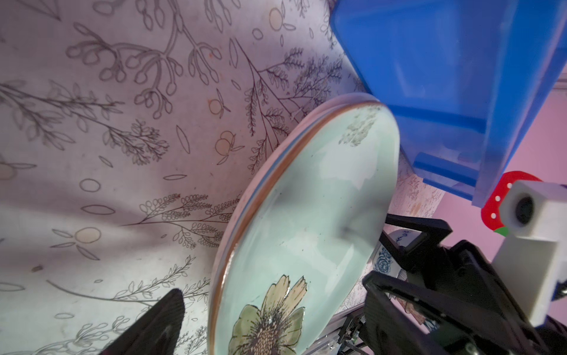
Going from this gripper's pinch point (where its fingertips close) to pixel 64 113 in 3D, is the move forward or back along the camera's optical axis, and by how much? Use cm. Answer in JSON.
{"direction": "back", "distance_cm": 2.2}

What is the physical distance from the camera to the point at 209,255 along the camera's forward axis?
0.137 meters

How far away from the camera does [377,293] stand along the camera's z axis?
7.9 cm

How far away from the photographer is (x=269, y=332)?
151mm

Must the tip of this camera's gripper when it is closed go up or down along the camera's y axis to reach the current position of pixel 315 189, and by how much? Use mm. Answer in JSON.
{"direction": "up", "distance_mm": 48}

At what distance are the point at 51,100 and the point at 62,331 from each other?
4.06 inches

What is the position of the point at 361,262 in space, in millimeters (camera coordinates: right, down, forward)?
(98, 81, 225)

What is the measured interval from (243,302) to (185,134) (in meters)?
0.096

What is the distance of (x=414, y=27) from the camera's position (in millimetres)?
95

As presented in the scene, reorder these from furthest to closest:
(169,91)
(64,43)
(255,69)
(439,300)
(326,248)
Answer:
(326,248)
(439,300)
(255,69)
(169,91)
(64,43)

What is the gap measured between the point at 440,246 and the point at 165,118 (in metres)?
0.270

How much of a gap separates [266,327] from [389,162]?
6.40 inches

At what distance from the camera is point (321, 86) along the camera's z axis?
14.4 centimetres

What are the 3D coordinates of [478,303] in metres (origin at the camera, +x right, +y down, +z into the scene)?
(0.153, 0.082, 0.149)

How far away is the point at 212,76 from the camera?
98 millimetres

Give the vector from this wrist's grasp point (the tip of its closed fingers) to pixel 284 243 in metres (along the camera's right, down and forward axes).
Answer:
(0.007, -0.012, 0.048)

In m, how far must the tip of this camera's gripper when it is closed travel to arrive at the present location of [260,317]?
0.058

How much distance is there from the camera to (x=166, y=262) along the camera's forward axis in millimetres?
119

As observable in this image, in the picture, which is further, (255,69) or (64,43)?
(255,69)

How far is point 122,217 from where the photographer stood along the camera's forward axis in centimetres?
9.6

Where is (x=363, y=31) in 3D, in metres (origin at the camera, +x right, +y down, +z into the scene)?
(0.052, -0.084, 0.115)

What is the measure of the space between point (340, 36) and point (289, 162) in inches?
4.00

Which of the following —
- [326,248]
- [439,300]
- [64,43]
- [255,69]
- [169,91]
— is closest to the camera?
[64,43]

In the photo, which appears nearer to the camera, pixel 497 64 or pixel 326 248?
pixel 497 64

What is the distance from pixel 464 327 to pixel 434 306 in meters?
0.017

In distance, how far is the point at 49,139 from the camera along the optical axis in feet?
0.237
